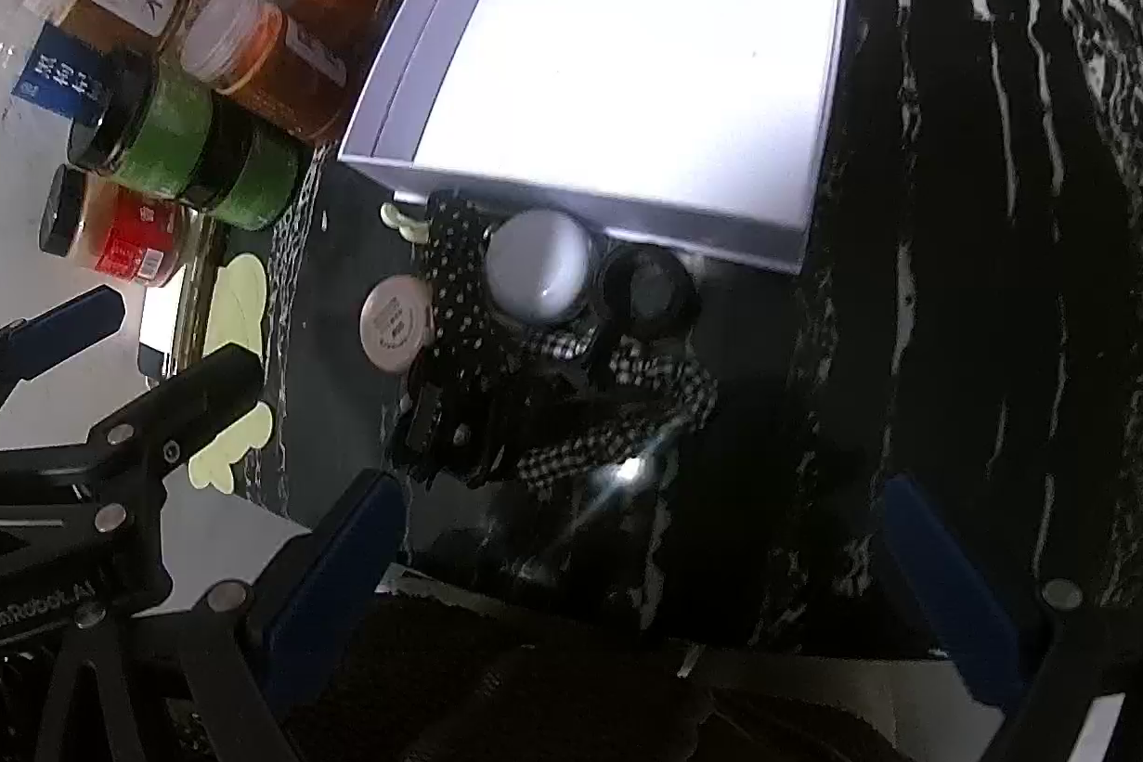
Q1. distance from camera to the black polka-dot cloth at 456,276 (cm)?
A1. 24.9 centimeters

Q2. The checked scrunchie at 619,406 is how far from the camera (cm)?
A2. 25.0 centimeters

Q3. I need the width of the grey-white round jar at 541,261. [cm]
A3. 4.9 centimeters

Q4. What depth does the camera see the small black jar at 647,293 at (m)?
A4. 0.267 meters

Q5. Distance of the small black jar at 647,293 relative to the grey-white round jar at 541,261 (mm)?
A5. 52 millimeters

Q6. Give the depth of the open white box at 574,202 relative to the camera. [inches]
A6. 9.5 inches

